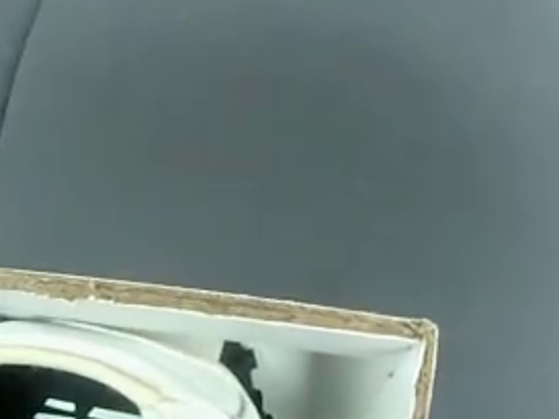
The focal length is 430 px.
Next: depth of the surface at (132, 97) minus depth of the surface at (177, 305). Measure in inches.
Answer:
Around 4.5 in.
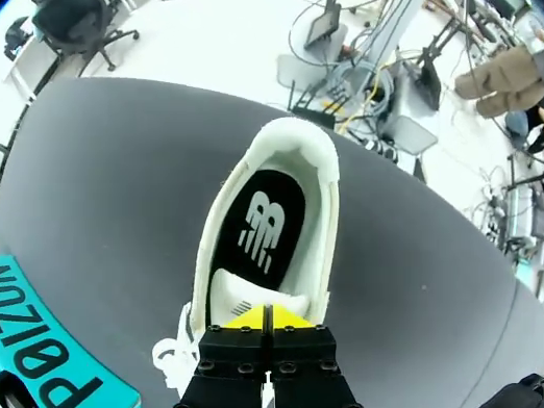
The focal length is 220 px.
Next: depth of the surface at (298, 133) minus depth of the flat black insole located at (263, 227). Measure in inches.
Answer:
Around -2.3 in.
